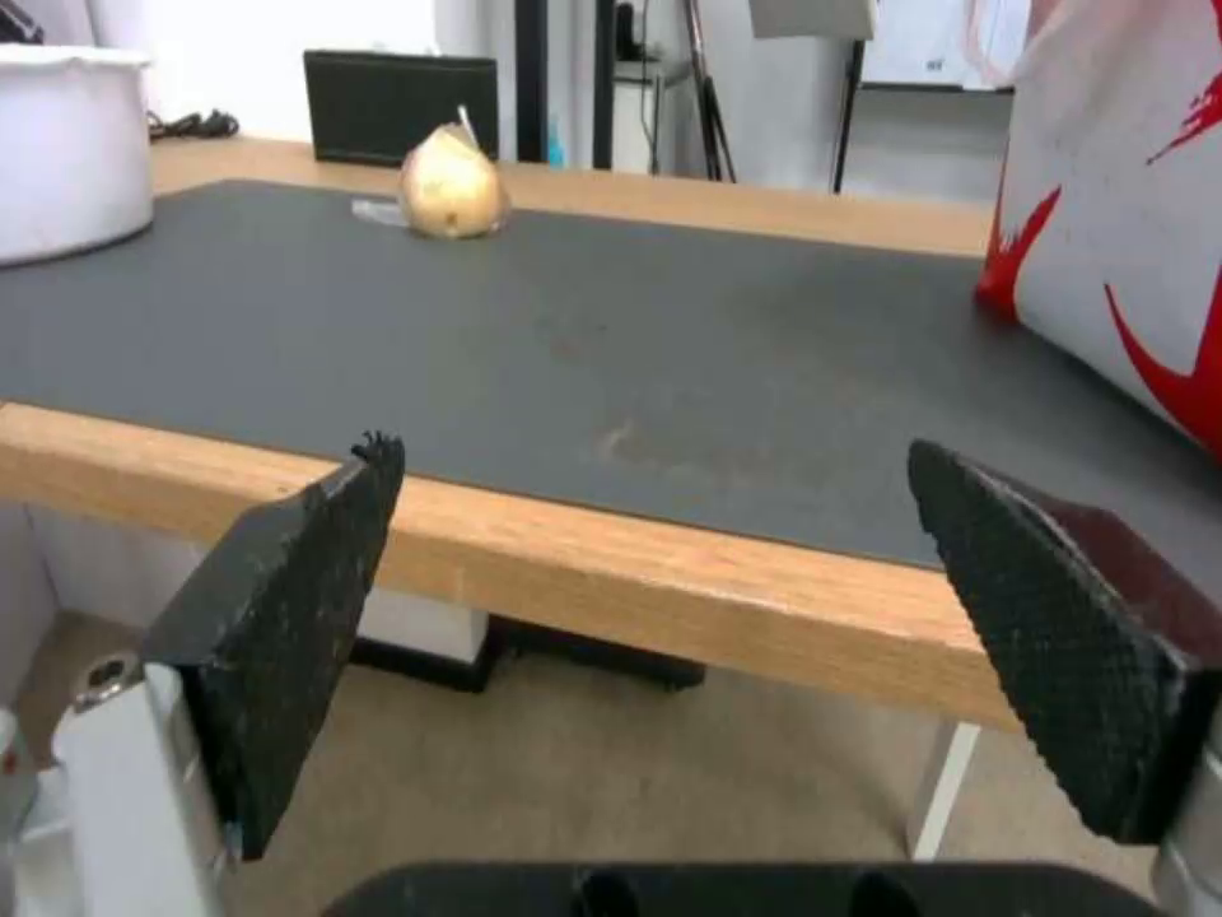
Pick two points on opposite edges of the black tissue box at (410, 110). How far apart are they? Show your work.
Actual size ≈ 22.4 cm
Endpoints: (310, 106), (498, 114)
Apparent size = √((498 - 310)² + (114 - 106)²) = 188 px
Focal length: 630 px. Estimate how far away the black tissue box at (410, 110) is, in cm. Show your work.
Distance from the camera = focal length · actual size / apparent size = 630 · 22.4 / 188 = 75.1 cm
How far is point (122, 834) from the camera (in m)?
0.061
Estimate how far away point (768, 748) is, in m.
1.177
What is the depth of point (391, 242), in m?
0.512
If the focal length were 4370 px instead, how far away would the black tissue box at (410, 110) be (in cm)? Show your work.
Distance from the camera = focal length · actual size / apparent size = 4370 · 22.4 / 188 = 520.7 cm
